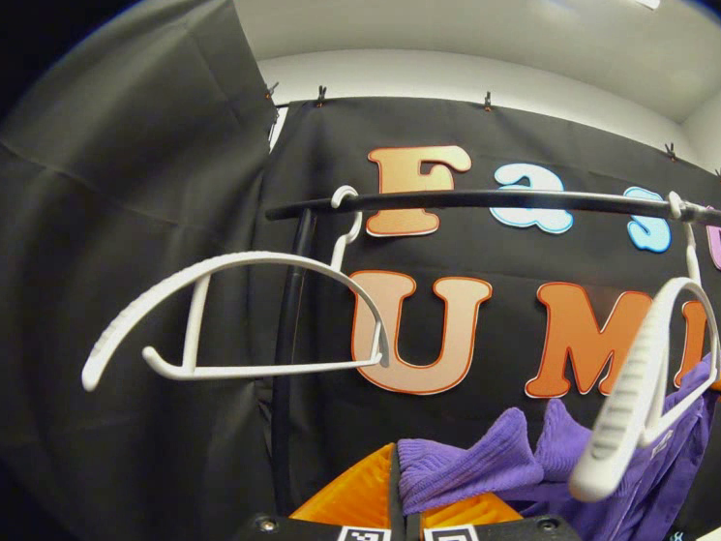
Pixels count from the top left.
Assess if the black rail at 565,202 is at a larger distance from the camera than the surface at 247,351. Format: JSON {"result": false}
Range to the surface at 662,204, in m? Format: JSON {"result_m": 0.154}
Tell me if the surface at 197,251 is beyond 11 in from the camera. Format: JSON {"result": true}
